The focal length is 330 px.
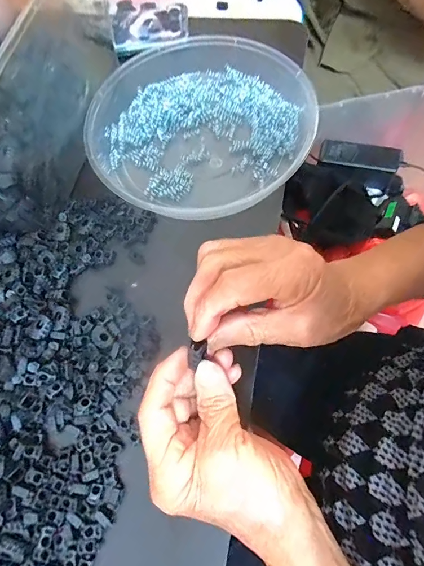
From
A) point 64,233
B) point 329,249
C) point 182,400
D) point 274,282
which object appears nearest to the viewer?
point 274,282

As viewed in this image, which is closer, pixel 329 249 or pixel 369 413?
pixel 369 413

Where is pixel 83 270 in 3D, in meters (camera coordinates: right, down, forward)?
(-0.125, -0.012, 0.325)

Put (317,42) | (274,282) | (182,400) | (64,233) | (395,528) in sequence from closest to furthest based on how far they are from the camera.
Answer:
(274,282)
(182,400)
(395,528)
(64,233)
(317,42)

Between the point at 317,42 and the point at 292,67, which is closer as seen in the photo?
the point at 292,67

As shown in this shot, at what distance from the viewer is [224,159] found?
1.178ft

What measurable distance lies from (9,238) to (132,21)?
345mm

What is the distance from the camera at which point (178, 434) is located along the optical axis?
195 mm

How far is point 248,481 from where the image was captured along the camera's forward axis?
0.176m

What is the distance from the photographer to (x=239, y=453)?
0.178 metres

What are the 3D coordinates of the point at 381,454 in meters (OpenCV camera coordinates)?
(0.139, 0.139, 0.273)

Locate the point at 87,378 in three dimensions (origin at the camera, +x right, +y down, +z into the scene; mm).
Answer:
(-101, 78, 272)

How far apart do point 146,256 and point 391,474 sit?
11.10 inches

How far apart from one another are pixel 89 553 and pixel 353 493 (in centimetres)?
21.1

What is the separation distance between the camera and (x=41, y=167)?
0.308 meters

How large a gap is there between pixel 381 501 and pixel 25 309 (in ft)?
1.089

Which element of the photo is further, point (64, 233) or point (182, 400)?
point (64, 233)

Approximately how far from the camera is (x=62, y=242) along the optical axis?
0.333 m

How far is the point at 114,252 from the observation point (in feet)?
1.089

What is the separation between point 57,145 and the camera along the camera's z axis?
33.2 cm

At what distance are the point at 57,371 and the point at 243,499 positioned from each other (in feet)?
0.579

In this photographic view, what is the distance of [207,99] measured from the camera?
38.7 cm
